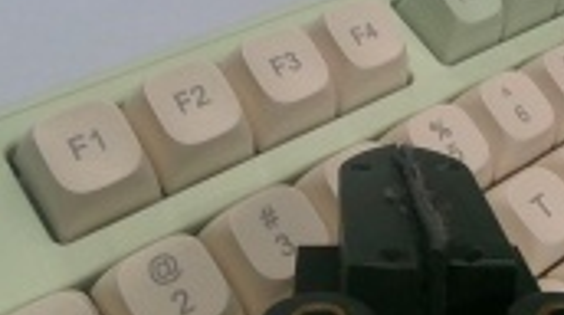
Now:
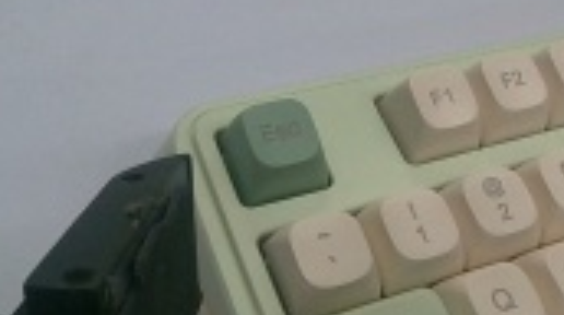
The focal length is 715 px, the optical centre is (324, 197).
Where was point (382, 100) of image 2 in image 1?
[14, 152]
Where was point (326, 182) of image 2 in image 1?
out of view
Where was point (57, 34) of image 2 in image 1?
out of view
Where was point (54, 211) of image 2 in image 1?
out of view
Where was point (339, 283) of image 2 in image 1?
out of view
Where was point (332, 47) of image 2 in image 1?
[3, 56]
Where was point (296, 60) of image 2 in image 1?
out of view
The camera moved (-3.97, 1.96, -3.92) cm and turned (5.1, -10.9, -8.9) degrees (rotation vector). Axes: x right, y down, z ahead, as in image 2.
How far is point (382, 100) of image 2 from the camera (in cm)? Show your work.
Same point in image 1: (14, 152)
Lens distortion: small
Without the rotation = (14, 152) rotated by (-5.1, 10.9, 8.9) degrees = (170, 182)
Parallax in x = 170 − 382 = -212 px
Pixels from centre = 170 − 324 = -154 px
Depth = (focal length × move right − pixels from centre × move ahead) ÷ parallax = (715 × (-3.97) − (-154) × (-3.92)) ÷ (-212) = (-2838.55 − 603.68) ÷ (-212) = -3442.23 ÷ (-212) = 16.2 cm
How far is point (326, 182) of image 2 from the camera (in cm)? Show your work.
Same point in image 1: out of view, so can't triangulate
Estimated depth ≈ 14.8 cm
